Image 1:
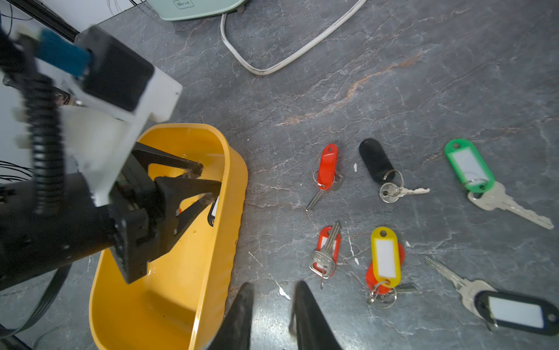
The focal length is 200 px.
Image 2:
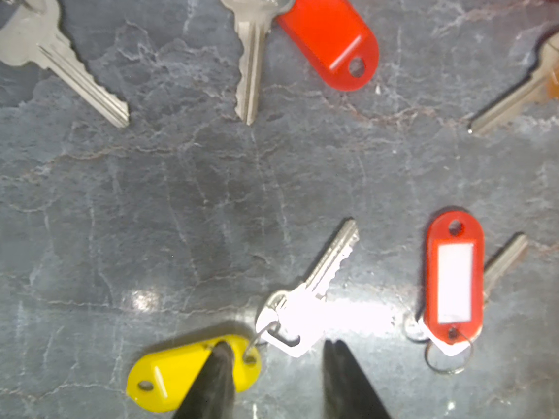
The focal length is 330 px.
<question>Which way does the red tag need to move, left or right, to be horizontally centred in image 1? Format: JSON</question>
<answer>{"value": "left"}</answer>
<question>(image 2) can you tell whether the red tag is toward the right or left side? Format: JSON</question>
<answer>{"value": "right"}</answer>
